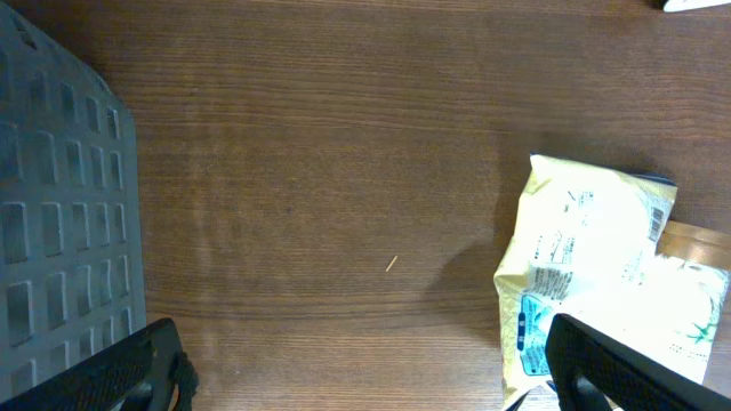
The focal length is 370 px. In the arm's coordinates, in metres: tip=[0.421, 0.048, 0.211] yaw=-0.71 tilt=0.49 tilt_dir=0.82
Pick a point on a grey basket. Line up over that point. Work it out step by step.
Grey basket: at (72, 284)
Where the gripper would land: (359, 254)
Error right in the picture: about -0.170 m
Error up in the picture: about -0.011 m
Picture right, in the arm's axes = (cos(yaw), sin(yaw)) = (cos(-0.71), sin(-0.71)) = (0.758, -0.652)
Picture up, in the arm's axes = (-sin(yaw), cos(yaw)) = (0.652, 0.758)
Move = error right * picture right + error up * picture up = -0.170 * (0.758, -0.652) + (-0.011) * (0.652, 0.758) = (-0.136, 0.103) m
New position = tip + move = (0.421, 0.048) + (-0.136, 0.103) = (0.285, 0.151) m
Distance to move = sqrt((-0.136)^2 + 0.103^2) = 0.171 m
Lined up before the move (within 0.02 m)? 0.171 >= 0.02, so no
